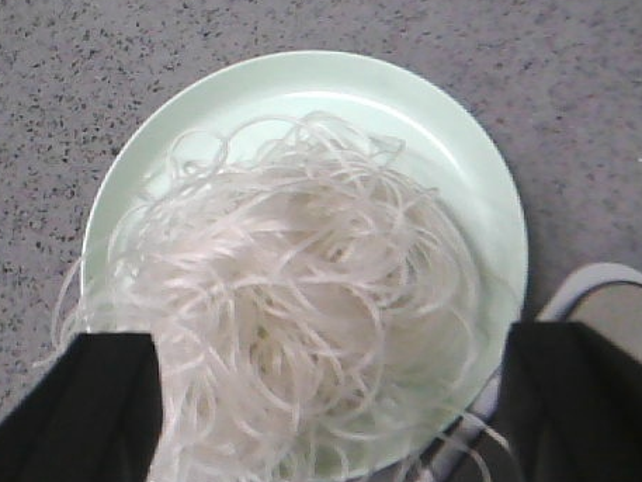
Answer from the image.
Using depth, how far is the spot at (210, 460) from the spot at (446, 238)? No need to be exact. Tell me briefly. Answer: ~12 centimetres
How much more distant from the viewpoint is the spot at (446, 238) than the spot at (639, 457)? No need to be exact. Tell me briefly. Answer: 19 centimetres behind.
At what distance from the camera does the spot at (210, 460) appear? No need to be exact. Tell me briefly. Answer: It's about 25 centimetres away.
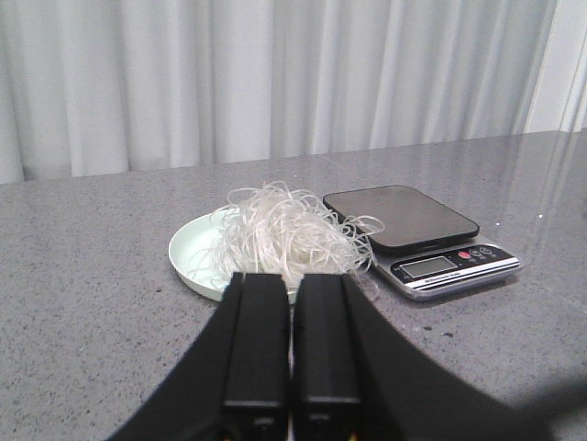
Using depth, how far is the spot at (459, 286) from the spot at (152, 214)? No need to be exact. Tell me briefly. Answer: ~37 centimetres
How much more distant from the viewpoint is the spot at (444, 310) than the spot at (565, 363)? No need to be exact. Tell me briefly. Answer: 6 centimetres behind.
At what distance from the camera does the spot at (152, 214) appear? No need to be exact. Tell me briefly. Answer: It's about 57 centimetres away.
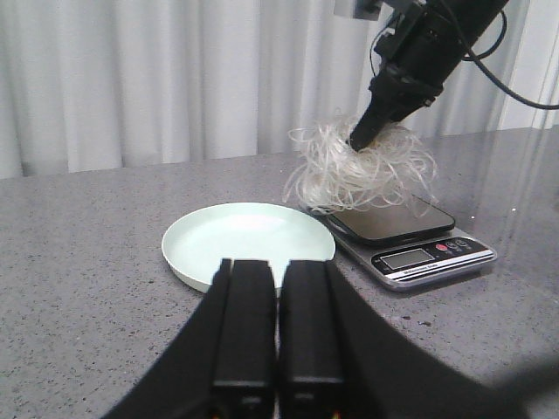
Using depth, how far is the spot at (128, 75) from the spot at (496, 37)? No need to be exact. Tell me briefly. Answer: ~81 centimetres
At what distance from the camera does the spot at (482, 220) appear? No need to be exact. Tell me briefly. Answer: It's about 59 centimetres away.
